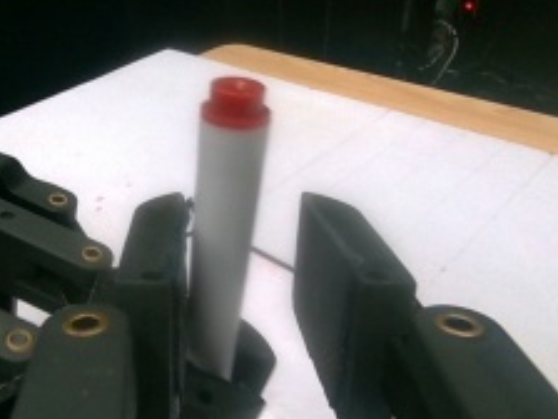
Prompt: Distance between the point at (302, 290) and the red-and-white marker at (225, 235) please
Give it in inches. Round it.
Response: 1 in.

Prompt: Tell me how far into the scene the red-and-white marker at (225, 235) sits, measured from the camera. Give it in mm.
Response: 84 mm.

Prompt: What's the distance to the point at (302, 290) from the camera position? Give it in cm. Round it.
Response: 10 cm.

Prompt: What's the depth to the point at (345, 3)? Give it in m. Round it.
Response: 1.63 m.

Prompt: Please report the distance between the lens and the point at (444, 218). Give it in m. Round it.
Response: 0.34 m.

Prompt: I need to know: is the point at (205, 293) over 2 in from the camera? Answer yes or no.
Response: Yes.

